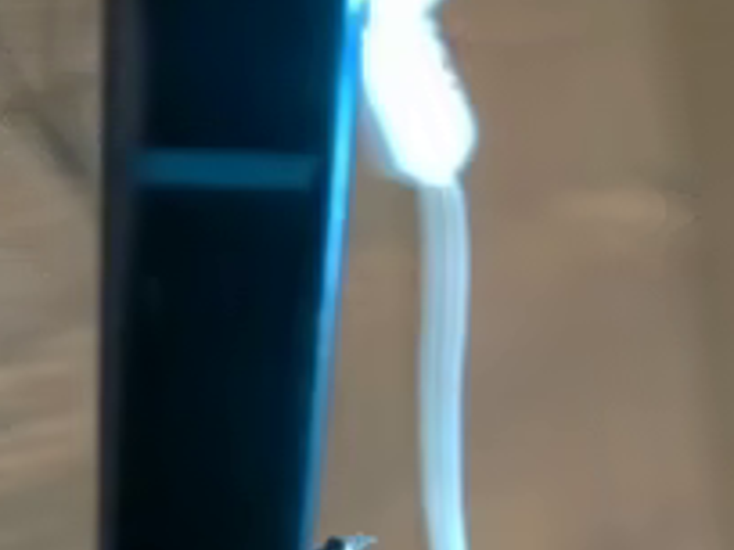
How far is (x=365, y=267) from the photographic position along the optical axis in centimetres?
66.1

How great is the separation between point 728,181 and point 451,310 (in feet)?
1.288

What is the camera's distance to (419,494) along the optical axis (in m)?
0.701

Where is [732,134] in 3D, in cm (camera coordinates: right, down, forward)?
(28.7, -11.5, 102.1)

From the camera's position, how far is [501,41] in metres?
0.792

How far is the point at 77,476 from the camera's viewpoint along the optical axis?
0.487 m

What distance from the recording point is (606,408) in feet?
2.959

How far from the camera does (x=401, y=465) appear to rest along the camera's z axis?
2.254ft

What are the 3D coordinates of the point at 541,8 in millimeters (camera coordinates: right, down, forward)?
(115, -184, 840)

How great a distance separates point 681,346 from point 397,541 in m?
0.417

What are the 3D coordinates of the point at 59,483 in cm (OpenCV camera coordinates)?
(-12.9, 8.8, 48.0)

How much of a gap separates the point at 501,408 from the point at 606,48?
0.994ft

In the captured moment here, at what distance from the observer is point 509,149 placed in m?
0.797

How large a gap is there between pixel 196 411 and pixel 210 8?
0.062 feet

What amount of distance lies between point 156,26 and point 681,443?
101.0cm

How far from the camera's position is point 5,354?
0.457 metres

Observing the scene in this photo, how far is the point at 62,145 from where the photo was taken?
1.590ft
